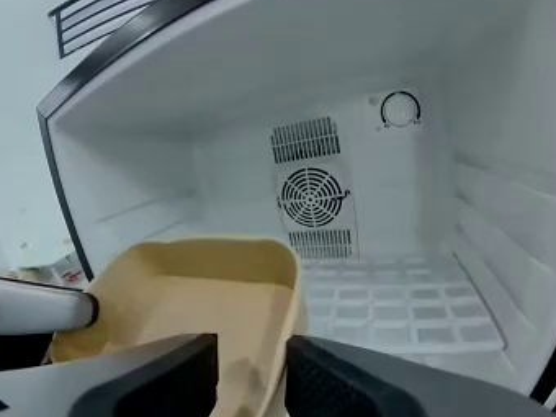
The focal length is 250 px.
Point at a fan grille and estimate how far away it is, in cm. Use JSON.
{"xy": [311, 198], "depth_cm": 31.6}
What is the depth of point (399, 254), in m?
0.296
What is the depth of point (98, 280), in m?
0.177
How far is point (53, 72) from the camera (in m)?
2.385
